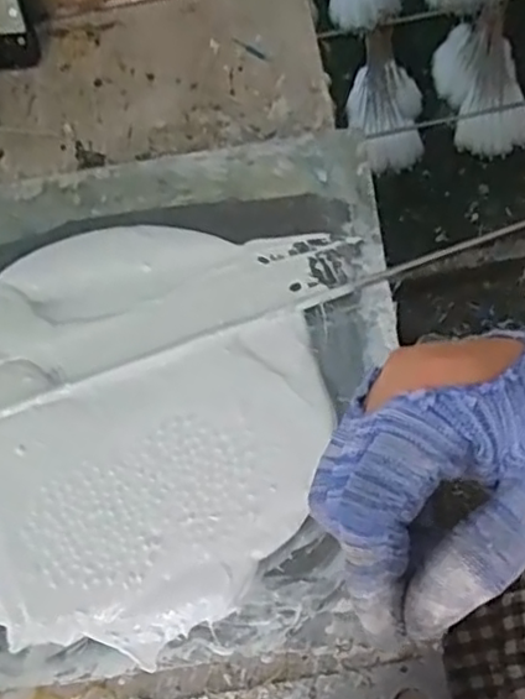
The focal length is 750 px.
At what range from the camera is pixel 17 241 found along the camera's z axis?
55.0 cm

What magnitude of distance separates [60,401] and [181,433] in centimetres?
8.0

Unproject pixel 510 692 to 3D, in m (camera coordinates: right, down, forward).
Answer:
(0.159, 0.219, 0.439)

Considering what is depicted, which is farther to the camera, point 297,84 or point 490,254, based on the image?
point 490,254

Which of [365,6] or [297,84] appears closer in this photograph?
[297,84]

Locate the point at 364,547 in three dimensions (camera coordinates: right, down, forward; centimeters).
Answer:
(3.2, 6.2, 22.5)

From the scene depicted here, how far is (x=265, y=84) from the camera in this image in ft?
1.942

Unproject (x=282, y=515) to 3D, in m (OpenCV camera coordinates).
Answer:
(0.012, 0.100, 0.438)

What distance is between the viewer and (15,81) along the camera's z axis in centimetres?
61.7

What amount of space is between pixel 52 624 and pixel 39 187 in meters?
0.303

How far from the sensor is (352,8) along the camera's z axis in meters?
1.250

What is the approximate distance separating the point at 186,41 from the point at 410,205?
76.8 cm

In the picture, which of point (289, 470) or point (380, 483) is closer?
point (380, 483)

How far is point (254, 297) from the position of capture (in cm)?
50.9

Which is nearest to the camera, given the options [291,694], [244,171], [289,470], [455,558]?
[455,558]

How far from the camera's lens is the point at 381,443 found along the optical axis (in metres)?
0.232

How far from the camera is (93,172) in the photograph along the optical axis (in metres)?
0.567

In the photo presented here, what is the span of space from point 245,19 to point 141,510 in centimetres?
37.8

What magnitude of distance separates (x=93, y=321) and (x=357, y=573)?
333 mm

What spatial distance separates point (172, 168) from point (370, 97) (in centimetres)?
60.9

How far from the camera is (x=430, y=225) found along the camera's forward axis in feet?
4.269

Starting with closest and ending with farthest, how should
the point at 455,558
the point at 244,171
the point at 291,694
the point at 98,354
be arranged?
1. the point at 455,558
2. the point at 291,694
3. the point at 98,354
4. the point at 244,171

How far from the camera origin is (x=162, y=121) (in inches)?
23.13
